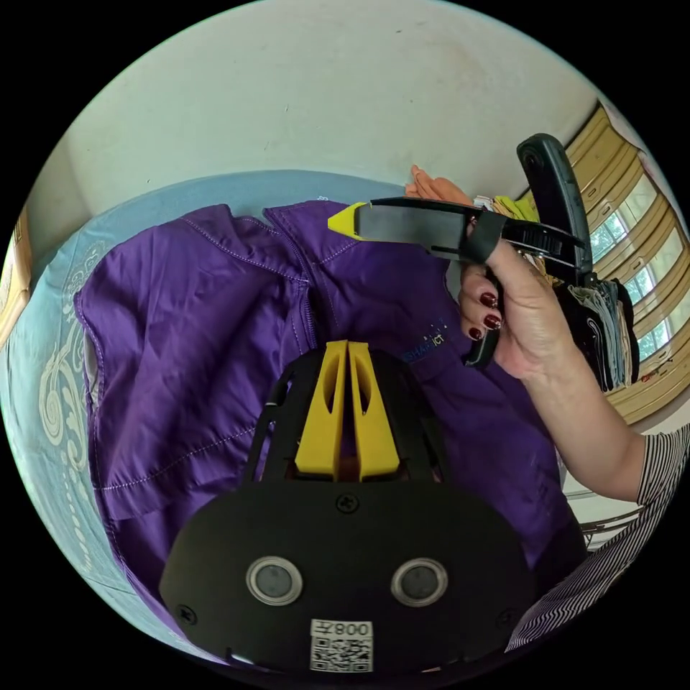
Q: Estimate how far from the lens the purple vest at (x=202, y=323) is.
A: About 14.4 cm
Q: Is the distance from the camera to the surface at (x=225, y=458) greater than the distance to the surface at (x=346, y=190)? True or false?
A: False
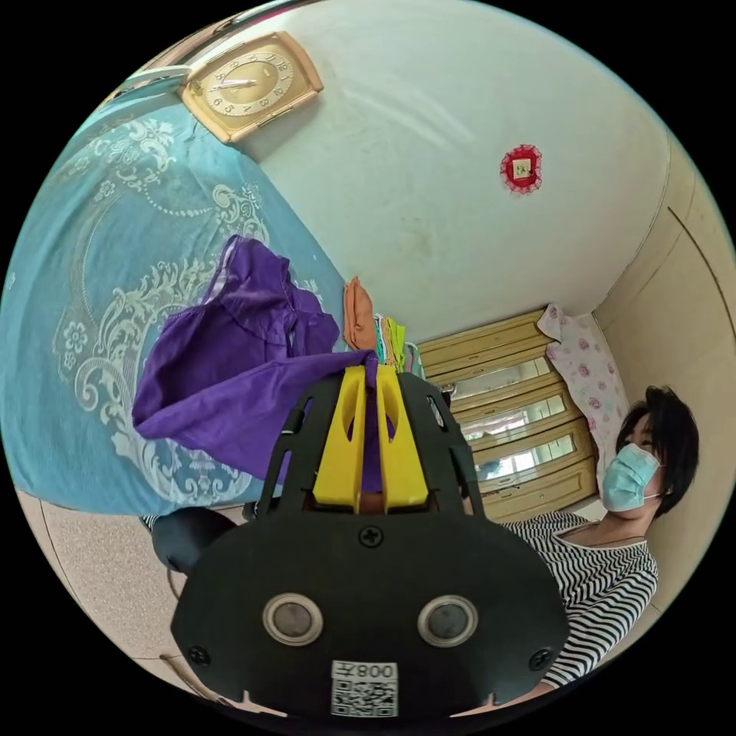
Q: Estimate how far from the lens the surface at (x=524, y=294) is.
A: About 164.7 cm
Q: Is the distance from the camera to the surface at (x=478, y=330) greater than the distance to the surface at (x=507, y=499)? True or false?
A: True
